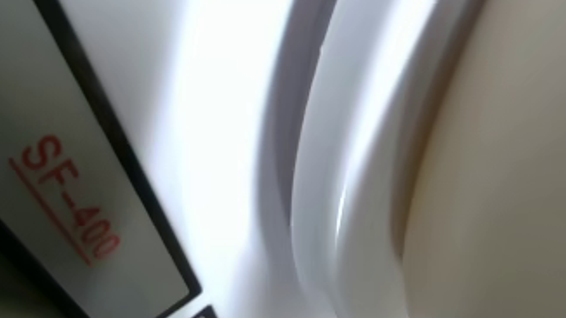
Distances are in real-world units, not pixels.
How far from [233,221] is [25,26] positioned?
0.158ft

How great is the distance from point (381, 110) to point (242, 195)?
26 millimetres

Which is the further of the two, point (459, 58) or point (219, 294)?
point (219, 294)

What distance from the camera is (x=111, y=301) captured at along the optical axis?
8.0cm

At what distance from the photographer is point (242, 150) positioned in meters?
0.08

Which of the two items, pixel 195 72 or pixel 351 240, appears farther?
pixel 351 240

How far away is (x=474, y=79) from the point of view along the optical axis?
0.07 m

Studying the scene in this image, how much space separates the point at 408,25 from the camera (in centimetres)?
6.9

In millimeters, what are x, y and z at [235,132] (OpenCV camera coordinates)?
(-7, -4, 79)

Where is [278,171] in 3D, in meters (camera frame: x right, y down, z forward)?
(-0.001, 0.002, 0.091)

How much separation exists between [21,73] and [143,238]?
0.104 ft

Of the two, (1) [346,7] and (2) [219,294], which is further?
(2) [219,294]

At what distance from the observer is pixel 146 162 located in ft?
0.23

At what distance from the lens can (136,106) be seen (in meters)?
0.06

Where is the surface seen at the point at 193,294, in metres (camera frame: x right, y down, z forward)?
(-0.015, 0.023, 0.093)

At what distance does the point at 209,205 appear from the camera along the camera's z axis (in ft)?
0.27

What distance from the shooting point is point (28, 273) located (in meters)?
0.07

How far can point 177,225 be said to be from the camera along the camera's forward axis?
80mm

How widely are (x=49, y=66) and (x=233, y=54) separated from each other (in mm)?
24

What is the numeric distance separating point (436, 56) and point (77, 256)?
2.02 inches
